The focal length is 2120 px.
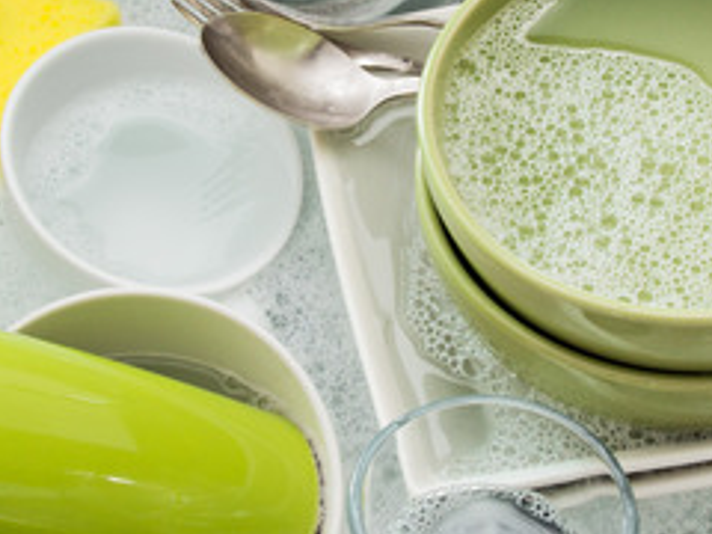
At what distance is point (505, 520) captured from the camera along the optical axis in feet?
2.37

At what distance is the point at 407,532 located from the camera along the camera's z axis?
2.38 feet

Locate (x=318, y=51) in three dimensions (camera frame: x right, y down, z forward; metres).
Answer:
(-0.01, -0.08, 0.80)

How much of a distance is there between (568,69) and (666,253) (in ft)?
0.26

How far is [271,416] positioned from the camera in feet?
2.39

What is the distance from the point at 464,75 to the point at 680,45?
78 mm

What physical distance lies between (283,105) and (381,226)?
0.06 meters

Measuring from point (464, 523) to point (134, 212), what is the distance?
0.67ft

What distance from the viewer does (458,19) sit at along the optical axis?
0.72 metres

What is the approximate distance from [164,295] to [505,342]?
0.40 ft

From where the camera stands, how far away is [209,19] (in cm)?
81

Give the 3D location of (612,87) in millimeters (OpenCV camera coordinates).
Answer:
(90, -63, 743)

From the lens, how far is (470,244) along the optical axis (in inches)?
27.0

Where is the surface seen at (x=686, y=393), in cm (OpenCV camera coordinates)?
(11, 4, 69)

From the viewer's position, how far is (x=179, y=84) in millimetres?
869

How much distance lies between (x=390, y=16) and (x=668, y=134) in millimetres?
170

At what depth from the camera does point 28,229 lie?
79 centimetres

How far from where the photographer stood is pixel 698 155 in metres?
0.73
